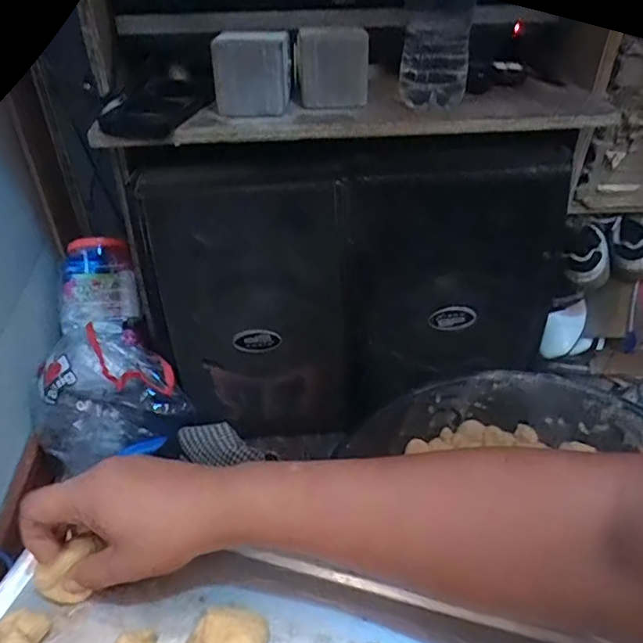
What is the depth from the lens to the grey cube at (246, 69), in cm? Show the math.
Edges: (250, 31), (250, 117)
Real size across the line of sight: about 10.1 cm
Size in pixels = 117 - 31 = 86 px
Focal length: about 560 px
Distance from the camera = focal length * real size / size in pixels = 560 * 10.1 / 86 = 65.8 cm
